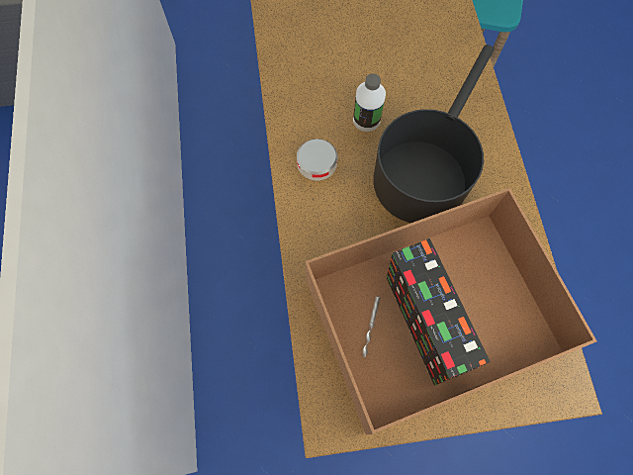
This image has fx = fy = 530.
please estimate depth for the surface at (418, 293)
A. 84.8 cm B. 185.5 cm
A.
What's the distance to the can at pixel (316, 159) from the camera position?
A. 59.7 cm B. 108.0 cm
B.
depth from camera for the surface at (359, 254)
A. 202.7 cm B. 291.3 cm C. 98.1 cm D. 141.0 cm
C.
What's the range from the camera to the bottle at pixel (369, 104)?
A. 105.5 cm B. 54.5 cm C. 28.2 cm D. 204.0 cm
A.
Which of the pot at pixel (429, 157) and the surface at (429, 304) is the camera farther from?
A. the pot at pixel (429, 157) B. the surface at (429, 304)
A.
